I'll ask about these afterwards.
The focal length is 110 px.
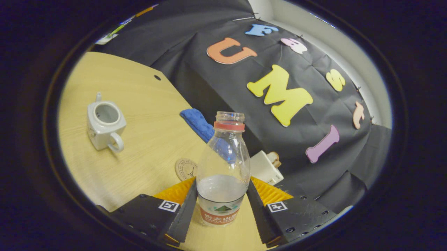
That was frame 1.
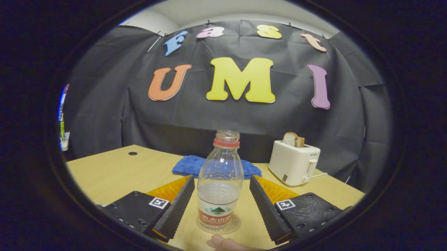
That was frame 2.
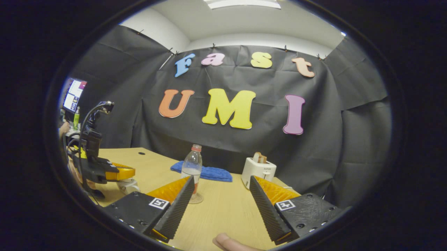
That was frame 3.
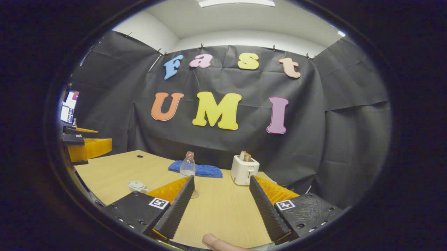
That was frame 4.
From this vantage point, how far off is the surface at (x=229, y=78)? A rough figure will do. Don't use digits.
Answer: Eighty-six centimetres
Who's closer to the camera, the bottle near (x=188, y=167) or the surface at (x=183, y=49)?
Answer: The bottle near (x=188, y=167)
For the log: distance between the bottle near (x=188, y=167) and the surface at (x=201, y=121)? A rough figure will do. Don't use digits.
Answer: Fifty-two centimetres
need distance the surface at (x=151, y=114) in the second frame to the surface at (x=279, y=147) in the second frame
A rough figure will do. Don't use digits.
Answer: Eighty centimetres
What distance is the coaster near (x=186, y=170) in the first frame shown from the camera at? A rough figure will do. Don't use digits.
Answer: Twenty-six centimetres
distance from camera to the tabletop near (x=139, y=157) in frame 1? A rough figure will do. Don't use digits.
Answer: Eighteen centimetres
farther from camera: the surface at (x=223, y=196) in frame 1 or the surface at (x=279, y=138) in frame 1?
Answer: The surface at (x=279, y=138) in frame 1
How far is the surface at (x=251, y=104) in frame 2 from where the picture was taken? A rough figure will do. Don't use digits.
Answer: Fifty-three centimetres
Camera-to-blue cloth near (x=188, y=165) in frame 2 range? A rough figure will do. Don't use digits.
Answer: Thirty-seven centimetres
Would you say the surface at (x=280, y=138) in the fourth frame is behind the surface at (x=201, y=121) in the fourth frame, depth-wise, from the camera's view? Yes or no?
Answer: No
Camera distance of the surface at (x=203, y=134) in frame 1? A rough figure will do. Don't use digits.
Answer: Forty-five centimetres
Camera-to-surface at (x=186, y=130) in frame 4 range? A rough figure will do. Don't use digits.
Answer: Eighty-six centimetres
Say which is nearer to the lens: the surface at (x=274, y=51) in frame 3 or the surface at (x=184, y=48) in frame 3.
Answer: The surface at (x=274, y=51) in frame 3
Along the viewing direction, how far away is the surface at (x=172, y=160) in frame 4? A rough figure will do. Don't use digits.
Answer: Eighty-one centimetres
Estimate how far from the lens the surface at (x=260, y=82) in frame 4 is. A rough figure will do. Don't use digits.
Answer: Eighty centimetres
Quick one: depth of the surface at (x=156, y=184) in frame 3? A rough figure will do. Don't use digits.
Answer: Thirty-four centimetres
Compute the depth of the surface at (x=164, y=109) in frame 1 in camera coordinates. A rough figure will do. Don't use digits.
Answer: Forty-one centimetres
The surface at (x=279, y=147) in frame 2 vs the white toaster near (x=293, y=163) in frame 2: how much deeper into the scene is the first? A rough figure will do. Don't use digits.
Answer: Eleven centimetres
